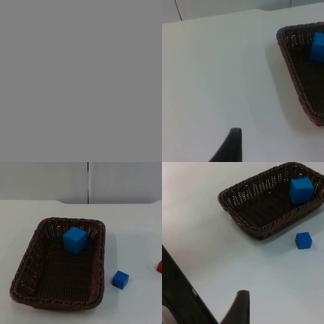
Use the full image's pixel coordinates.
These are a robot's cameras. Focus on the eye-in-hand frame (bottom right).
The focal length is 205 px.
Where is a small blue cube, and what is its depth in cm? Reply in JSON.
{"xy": [303, 240], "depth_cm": 49.5}
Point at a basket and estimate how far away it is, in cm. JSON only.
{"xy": [248, 226], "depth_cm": 48.6}
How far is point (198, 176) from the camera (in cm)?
75.5
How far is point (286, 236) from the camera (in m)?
0.542
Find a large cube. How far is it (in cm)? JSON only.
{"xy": [301, 190], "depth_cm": 56.4}
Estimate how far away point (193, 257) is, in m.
0.508
